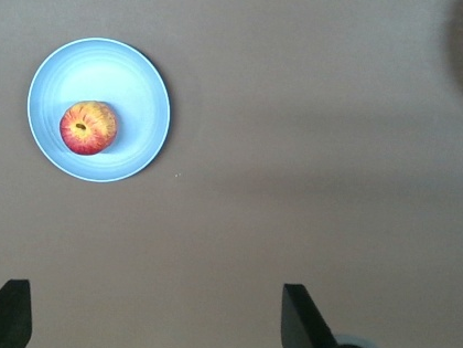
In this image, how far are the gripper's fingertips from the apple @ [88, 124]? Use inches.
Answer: Measured at the fingertips, my distance to the apple @ [88, 124] is 16.4 inches.
